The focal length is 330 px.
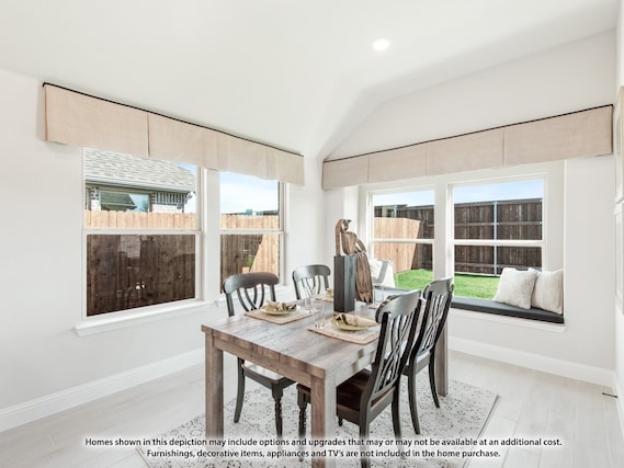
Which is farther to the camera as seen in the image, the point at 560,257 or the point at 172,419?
the point at 560,257

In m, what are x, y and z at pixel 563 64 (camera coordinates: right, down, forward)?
(2.28, -1.54, 2.89)

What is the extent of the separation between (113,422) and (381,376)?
1.93 metres

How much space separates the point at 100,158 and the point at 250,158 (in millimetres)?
1403

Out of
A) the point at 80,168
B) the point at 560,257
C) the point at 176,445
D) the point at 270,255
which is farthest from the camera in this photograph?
the point at 270,255

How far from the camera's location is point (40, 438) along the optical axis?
6.99 feet

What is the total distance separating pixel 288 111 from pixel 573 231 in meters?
3.01

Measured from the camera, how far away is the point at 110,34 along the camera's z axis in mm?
2312

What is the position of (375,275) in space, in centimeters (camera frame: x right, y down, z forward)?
(85, 55, 430)

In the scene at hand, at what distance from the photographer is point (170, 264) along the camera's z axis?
324 cm

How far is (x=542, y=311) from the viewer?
3058 millimetres

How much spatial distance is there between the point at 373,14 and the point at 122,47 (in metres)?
1.90

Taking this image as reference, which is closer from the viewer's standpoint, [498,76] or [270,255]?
[498,76]

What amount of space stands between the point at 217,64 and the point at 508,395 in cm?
363

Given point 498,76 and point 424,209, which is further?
point 424,209

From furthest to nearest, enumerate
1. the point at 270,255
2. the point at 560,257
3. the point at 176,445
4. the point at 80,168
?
the point at 270,255, the point at 560,257, the point at 80,168, the point at 176,445

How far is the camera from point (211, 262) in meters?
3.42

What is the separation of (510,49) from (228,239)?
11.1 feet

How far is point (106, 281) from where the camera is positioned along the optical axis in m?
2.83

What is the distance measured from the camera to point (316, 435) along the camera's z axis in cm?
138

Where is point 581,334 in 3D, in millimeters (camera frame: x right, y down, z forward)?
(2370, 885, 2789)

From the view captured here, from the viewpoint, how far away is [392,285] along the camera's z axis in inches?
173

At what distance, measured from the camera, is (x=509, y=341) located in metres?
3.17
